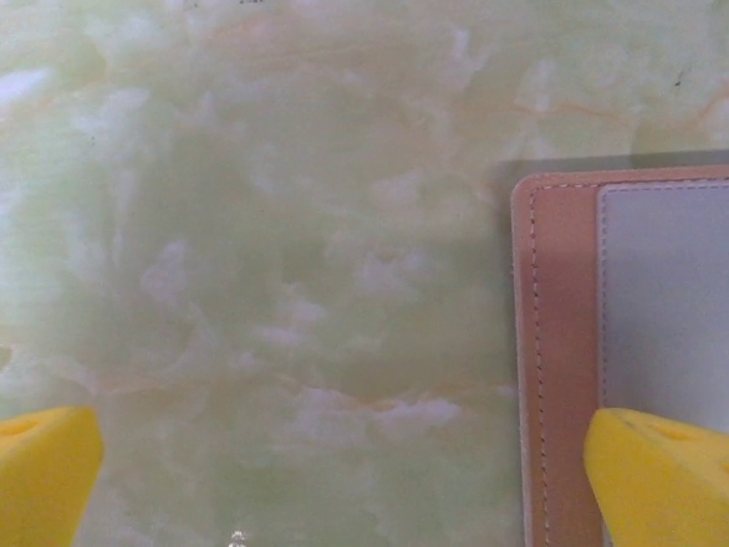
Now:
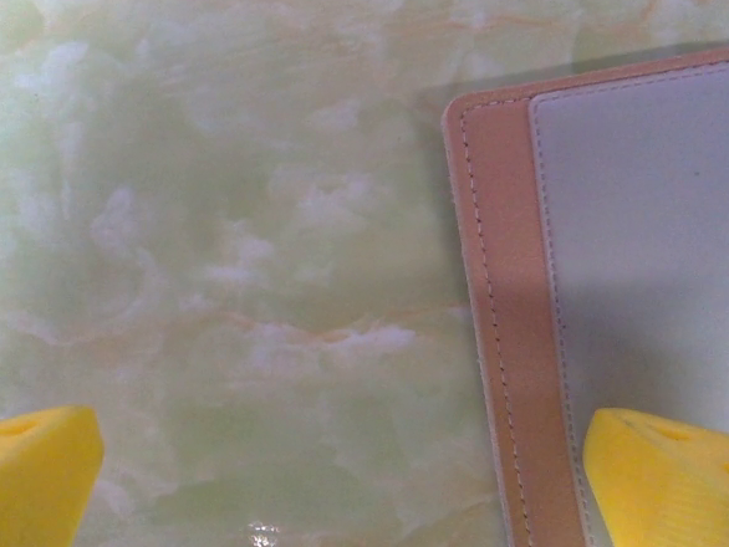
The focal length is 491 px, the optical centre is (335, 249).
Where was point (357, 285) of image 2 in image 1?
[408, 357]
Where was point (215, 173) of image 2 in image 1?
[272, 234]
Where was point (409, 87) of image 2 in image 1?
[471, 165]
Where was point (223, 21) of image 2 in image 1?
[289, 82]
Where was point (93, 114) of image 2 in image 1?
[151, 163]
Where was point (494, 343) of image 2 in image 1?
[539, 424]
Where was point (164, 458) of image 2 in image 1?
[203, 515]
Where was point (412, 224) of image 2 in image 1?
[466, 301]
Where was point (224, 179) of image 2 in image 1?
[281, 241]
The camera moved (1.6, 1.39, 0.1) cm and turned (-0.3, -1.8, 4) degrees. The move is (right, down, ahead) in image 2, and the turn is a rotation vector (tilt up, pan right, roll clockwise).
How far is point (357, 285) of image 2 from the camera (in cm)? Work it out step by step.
Match in image 1: (408, 357)
Lens distortion: small
Corrected for the turn = (408, 357) rotated by (0.3, 1.8, -4) degrees = (431, 349)
Parallax in x = 431 - 357 = 74 px
Pixels from centre = 431 - 335 = 96 px
Depth = (focal length · move right - pixels from centre · move ahead) / parallax = (491 · 1.6 - 96 · 0.1) / 74 = (785.6 - 9.6) / 74 = 776 / 74 = 10.5 cm
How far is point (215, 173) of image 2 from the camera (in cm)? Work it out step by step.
Match in image 1: (272, 234)
Lens distortion: small
Corrected for the turn = (272, 234) rotated by (0.3, 1.8, -4) degrees = (287, 235)
Parallax in x = 287 - 215 = 72 px
Pixels from centre = 287 - 335 = -48 px
Depth = (focal length · move right - pixels from centre · move ahead) / parallax = (491 · 1.6 - (-48) · 0.1) / 72 = (785.6 - (-4.8)) / 72 = 790.4 / 72 = 11.0 cm
